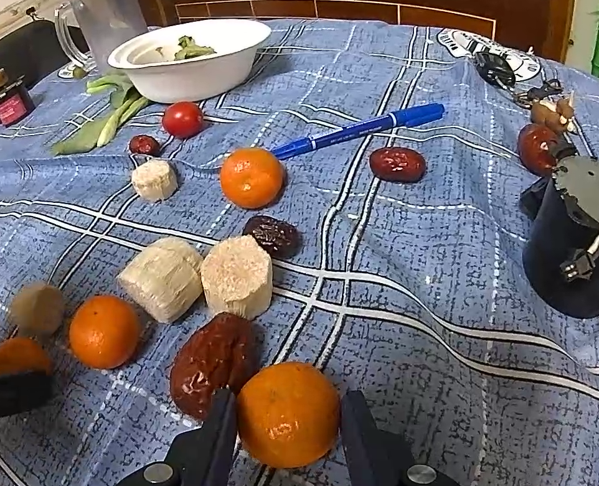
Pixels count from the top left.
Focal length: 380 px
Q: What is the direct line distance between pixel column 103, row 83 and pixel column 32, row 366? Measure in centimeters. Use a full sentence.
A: The direct distance between pixel column 103, row 83 and pixel column 32, row 366 works out to 39.2 cm.
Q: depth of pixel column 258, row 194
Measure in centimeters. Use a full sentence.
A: Measured from the camera, pixel column 258, row 194 is 20.0 cm away.
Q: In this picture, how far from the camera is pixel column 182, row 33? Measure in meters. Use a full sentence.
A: Pixel column 182, row 33 sits 0.358 m from the camera.
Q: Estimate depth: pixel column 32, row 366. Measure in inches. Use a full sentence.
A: In this image, the depth of pixel column 32, row 366 is roughly 5.2 in.
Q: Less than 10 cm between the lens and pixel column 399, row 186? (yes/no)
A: no
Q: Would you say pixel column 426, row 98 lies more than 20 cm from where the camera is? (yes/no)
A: yes
